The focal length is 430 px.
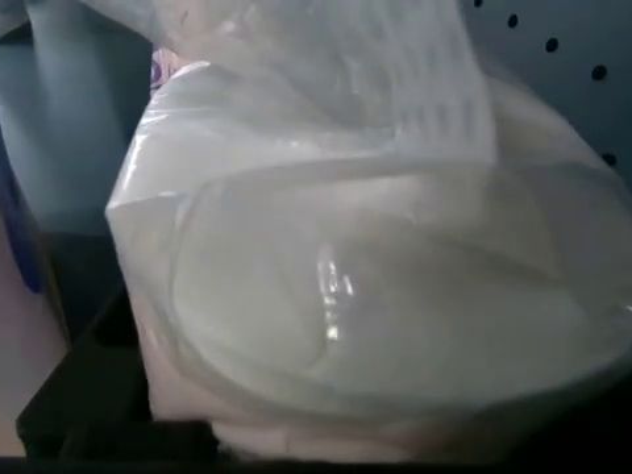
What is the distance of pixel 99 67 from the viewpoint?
385mm

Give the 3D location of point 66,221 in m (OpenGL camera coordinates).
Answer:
(-0.156, 0.009, -0.263)

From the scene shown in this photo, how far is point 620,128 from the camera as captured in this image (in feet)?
0.592

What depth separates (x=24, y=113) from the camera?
323 millimetres

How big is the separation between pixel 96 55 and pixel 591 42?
0.396 meters

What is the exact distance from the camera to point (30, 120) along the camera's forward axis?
1.046 ft

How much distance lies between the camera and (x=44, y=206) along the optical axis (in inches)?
10.52

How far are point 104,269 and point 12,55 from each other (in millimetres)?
265

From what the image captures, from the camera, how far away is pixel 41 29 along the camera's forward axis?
413 mm

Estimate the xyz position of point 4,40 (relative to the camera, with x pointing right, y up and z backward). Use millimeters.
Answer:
(-292, 185, -390)

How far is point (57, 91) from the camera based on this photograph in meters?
0.349

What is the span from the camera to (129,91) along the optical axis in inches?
14.46

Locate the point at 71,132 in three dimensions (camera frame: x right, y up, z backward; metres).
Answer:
(-0.185, 0.079, -0.319)

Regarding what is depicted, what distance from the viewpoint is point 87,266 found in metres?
0.248
